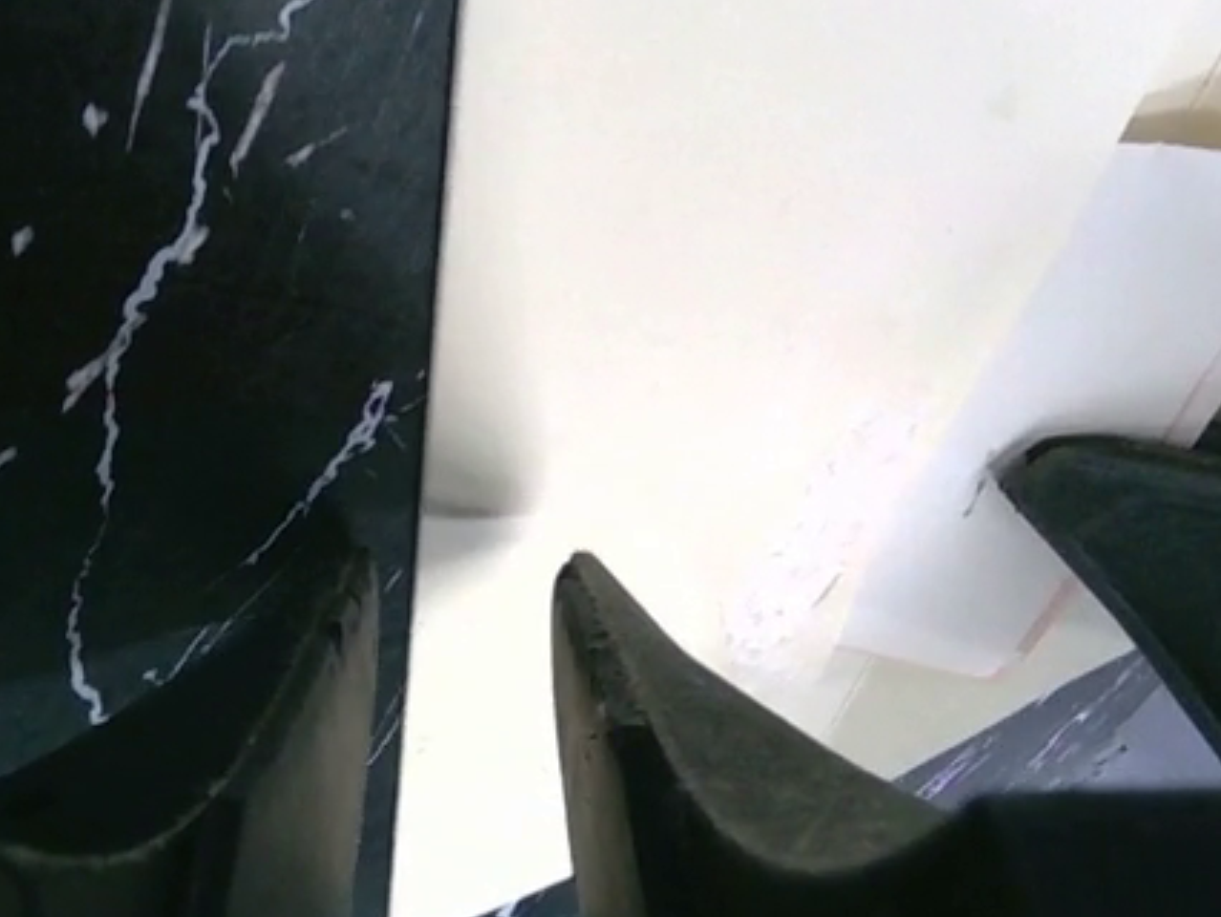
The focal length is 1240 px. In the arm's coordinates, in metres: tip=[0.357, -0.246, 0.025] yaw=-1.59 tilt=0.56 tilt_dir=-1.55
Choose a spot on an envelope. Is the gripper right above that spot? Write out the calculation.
Envelope: at (806, 101)
Spot straight below the gripper: (433, 531)
Gap right in the image ≈ 0.045 m
Gap up in the image ≈ 0.047 m
Image right, in the arm's axes = (cos(yaw), sin(yaw)) = (cos(-1.59), sin(-1.59)) = (-0.019, -1.000)
Image up, in the arm's axes = (-sin(yaw), cos(yaw)) = (1.000, -0.019)
Move = gap right × image right + gap up × image up = 0.045 × (-0.019, -1.000) + 0.047 × (1.000, -0.019) = (0.046, -0.046) m
Goal = tip + move = (0.357, -0.246) + (0.046, -0.046) = (0.403, -0.292) m
Length of the move = √(0.046² + (-0.046)²) = 0.065 m
Lined up (within 0.02 m)? 0.065 ≥ 0.02, so no
